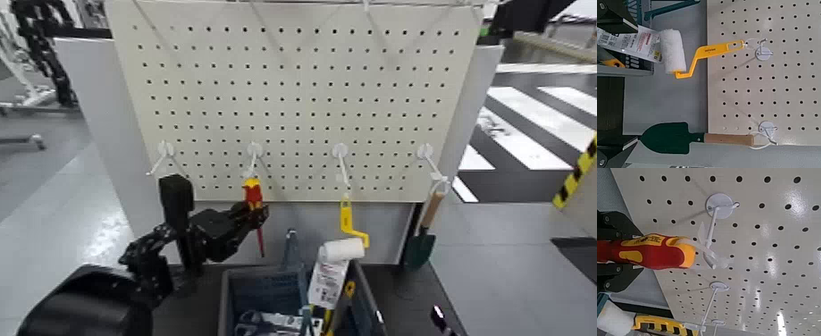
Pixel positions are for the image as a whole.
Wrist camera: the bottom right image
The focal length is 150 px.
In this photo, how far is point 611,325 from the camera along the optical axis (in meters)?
0.253

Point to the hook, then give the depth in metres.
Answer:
(713, 220), 0.161 metres

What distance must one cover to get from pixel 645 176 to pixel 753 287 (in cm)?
24.8

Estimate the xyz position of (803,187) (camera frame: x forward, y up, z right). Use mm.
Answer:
(160, 67, 98)

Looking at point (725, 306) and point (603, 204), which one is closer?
point (603, 204)

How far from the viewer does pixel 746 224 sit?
0.199m

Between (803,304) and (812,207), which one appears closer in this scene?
(812,207)

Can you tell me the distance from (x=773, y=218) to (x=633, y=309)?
1.737ft

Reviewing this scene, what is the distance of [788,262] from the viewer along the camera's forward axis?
0.232m

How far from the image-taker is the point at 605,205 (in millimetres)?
252

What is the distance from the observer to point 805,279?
0.250 meters

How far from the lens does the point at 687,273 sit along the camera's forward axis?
0.956ft

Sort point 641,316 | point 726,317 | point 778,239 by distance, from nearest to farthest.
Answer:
point 778,239
point 641,316
point 726,317

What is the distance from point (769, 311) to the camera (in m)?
0.337

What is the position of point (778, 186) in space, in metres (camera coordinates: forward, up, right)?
(0.163, 0.069, 0.074)

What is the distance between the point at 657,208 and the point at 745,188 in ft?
0.386

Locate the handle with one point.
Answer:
(647,251)

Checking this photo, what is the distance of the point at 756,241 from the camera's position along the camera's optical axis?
215mm

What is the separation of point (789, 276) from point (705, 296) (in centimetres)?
17.6
